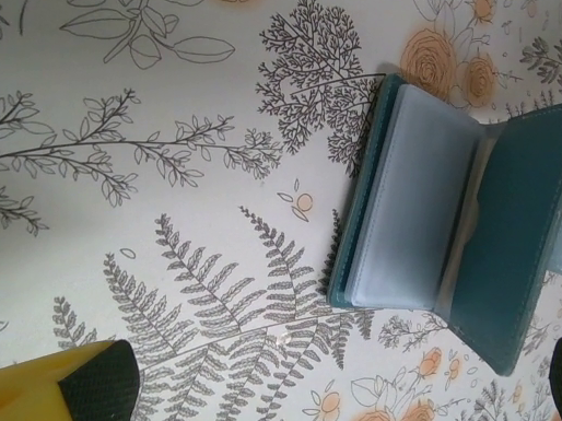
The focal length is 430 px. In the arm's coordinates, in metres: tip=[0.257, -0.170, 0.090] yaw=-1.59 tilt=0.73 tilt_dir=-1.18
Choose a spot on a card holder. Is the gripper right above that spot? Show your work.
Card holder: at (523, 234)
Spot straight below the gripper: (207, 271)
Gap right in the image: about 0.103 m
Gap up in the image: about 0.007 m
Image right, in the arm's axes = (cos(yaw), sin(yaw)) = (cos(-1.59), sin(-1.59)) = (-0.019, -1.000)
Image up, in the arm's axes = (-sin(yaw), cos(yaw)) = (1.000, -0.019)
Move = gap right * image right + gap up * image up = 0.103 * (-0.019, -1.000) + 0.007 * (1.000, -0.019) = (0.005, -0.103) m
New position = tip + move = (0.257, -0.170) + (0.005, -0.103) = (0.262, -0.273) m
Length of the move = sqrt(0.005^2 + (-0.103)^2) = 0.103 m
Lined up (within 0.02 m)? 0.103 >= 0.02, so no
